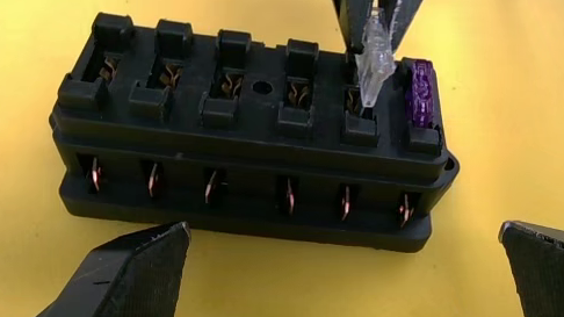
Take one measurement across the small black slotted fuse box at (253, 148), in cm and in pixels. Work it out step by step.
True span ≈ 5.0 cm
Opposite edges: (243, 234), (265, 46)
Apparent span = √((265 − 243)² + (234 − 46)²) = 189 px
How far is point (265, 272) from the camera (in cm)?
11.4
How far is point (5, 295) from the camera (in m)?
0.103
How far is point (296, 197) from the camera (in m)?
0.114
